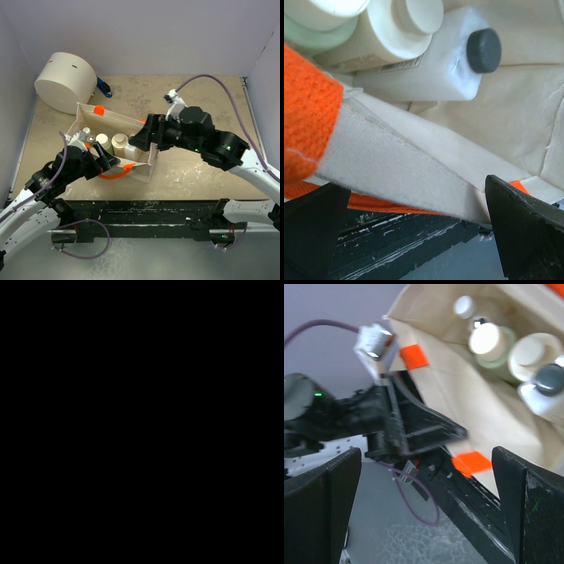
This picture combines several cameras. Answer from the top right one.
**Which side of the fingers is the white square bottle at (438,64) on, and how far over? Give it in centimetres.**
right by 1.6

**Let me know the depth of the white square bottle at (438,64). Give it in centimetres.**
18.3

